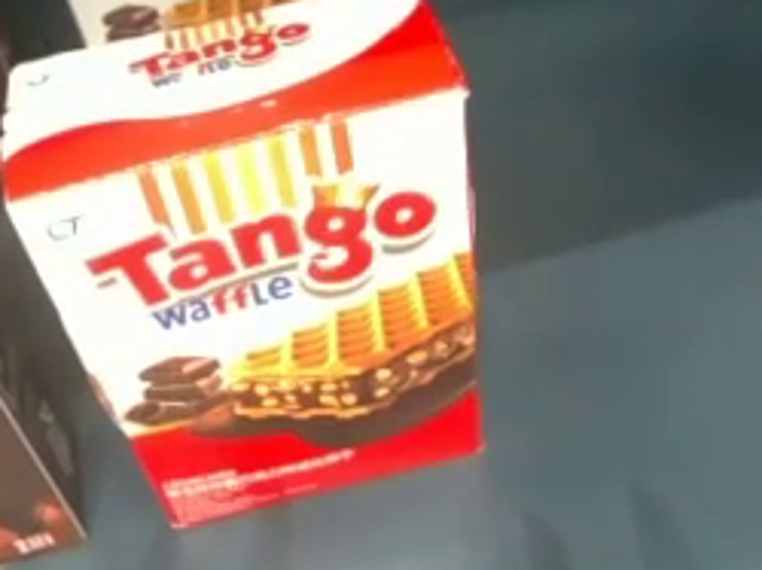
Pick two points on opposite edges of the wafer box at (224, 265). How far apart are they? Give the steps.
Actual size ≈ 9.5 cm
Opposite edges: (60, 305), (469, 207)
Apparent size = √((469 - 60)² + (305 - 207)²) = 421 px
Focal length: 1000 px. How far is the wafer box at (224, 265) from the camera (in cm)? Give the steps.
Depth = focal length · actual size / apparent size = 1000 · 9.5 / 421 = 22.6 cm
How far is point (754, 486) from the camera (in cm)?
28.3
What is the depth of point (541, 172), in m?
0.382
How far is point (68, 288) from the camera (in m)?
0.221
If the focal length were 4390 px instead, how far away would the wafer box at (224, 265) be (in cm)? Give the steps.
Depth = focal length · actual size / apparent size = 4390 · 9.5 / 421 = 99.1 cm
